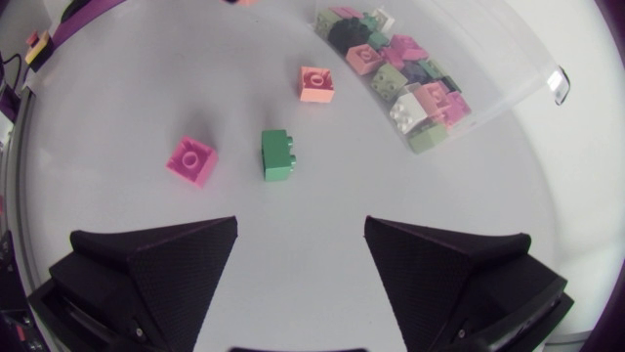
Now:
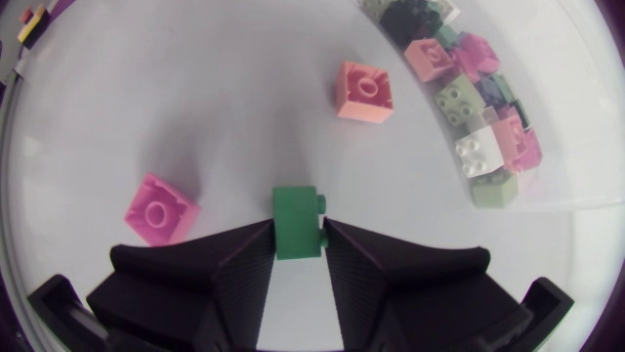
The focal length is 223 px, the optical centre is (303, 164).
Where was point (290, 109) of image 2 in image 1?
[270, 99]
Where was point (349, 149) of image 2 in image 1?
[309, 119]
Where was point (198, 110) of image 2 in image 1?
[211, 103]
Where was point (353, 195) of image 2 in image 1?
[315, 145]
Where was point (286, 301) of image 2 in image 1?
[278, 218]
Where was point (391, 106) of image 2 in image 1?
[332, 88]
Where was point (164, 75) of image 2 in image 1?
[183, 84]
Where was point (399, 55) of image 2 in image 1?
[343, 60]
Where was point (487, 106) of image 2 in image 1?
[412, 82]
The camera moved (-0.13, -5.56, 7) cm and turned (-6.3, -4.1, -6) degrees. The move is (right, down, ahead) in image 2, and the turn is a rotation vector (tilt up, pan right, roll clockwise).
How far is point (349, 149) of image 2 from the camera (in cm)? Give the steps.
Match in image 1: (309, 119)
Lens distortion: small
Corrected for the turn = (309, 119) rotated by (6.3, 4.1, 6) degrees = (332, 94)
Parallax in y = 94 − 149 = -55 px
Pixels from centre = 94 − 164 = -70 px
Depth = (focal length × move down − pixels from centre × move ahead) / parallax = (223 × (-5.56) − (-70) × 7) / (-55) = (-1239.88 − (-490)) / (-55) = -749.88 / (-55) = 13.6 cm
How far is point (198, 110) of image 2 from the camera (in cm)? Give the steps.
Match in image 1: (211, 103)
Lens distortion: too large to triangulate
Depth by eye ≈ 12.9 cm
